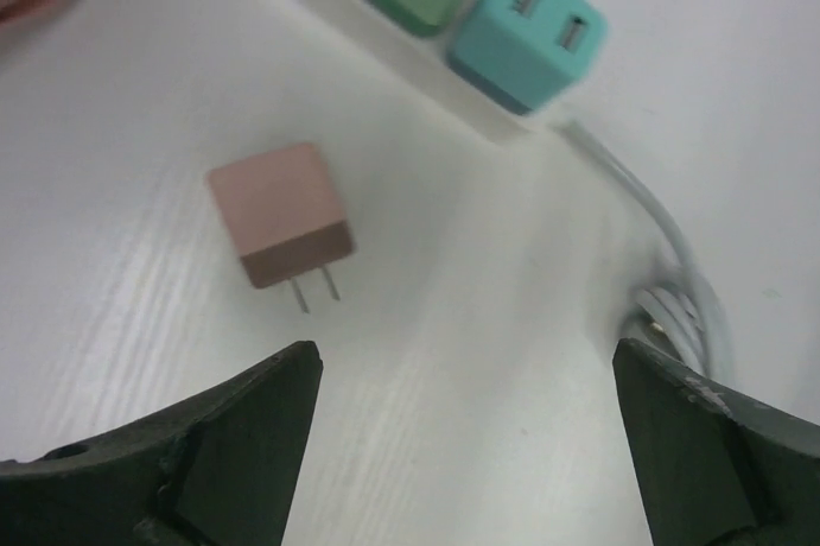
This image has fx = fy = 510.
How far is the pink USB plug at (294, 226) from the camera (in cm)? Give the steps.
True size ≈ 4.1 cm
Endpoints: (236, 250), (343, 208)
Size in pixels = √((343 − 236)² + (250 − 208)²) = 115 px
Depth = focal length × true size ÷ size in pixels = 510 × 4.1 ÷ 115 = 18.2 cm
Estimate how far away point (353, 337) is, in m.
0.224
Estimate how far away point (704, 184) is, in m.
0.286
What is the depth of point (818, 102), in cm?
31.1
